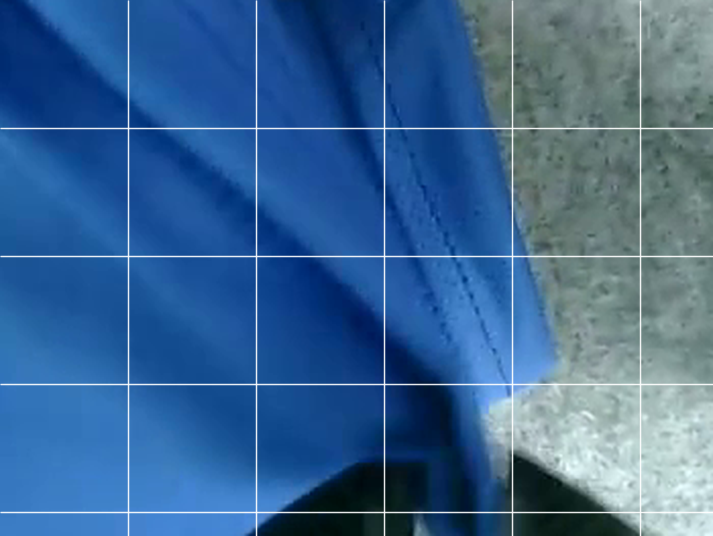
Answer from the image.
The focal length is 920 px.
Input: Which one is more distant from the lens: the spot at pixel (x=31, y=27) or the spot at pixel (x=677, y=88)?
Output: spot at pixel (x=677, y=88)
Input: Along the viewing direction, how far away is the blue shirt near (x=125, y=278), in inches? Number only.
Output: 5.3
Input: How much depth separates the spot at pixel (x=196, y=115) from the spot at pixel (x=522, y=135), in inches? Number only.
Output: 1.1
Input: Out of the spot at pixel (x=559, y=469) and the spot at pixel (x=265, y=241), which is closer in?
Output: spot at pixel (x=265, y=241)
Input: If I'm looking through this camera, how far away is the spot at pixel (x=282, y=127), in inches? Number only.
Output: 5.0
